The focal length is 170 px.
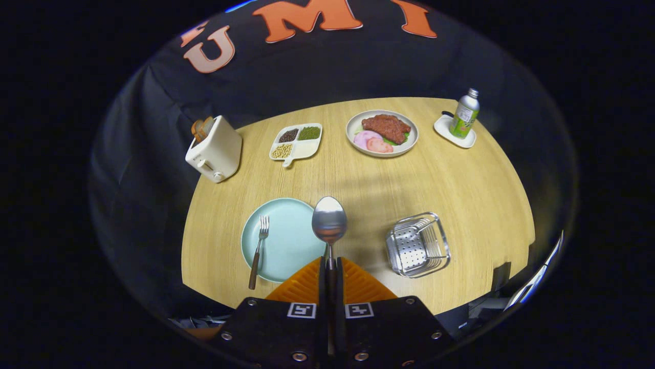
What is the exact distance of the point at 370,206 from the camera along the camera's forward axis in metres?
0.35

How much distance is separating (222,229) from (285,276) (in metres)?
0.25

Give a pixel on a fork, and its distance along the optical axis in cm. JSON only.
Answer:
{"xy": [258, 249], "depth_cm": 33.1}

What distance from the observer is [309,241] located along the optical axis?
0.34m

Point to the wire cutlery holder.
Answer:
(418, 244)

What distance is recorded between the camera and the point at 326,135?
500mm

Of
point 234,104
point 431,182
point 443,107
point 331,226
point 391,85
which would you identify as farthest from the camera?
point 234,104

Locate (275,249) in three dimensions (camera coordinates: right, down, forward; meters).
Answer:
(-0.128, 0.152, 0.342)

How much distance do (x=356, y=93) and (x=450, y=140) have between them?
44.5 centimetres

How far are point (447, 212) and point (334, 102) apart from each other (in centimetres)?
65.8

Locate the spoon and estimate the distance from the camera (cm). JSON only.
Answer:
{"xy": [329, 222], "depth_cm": 15.0}

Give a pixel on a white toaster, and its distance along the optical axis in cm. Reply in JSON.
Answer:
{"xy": [215, 149], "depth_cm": 38.9}

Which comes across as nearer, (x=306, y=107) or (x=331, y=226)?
(x=331, y=226)

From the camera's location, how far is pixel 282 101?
64.4cm

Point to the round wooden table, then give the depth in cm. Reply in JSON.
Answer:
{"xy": [460, 179], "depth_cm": 33.0}

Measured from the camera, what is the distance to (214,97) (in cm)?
55.9

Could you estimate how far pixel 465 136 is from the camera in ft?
1.16

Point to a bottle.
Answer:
(464, 114)

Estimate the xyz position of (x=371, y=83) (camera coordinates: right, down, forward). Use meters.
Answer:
(0.164, -0.507, 0.543)

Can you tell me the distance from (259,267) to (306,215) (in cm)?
18.0

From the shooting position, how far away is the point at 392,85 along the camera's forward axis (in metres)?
0.54

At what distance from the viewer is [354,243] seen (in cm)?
32.2

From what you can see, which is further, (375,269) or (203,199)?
(203,199)
